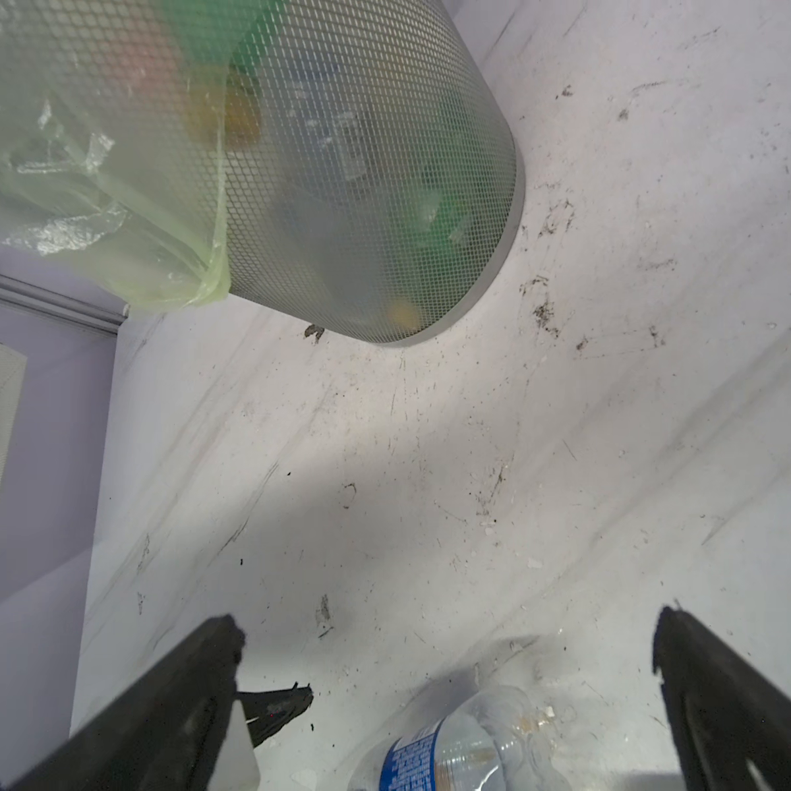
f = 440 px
> What is the current distance between the fingertips and the blue label? Measure in millimetres. Return JSON.
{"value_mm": 197}
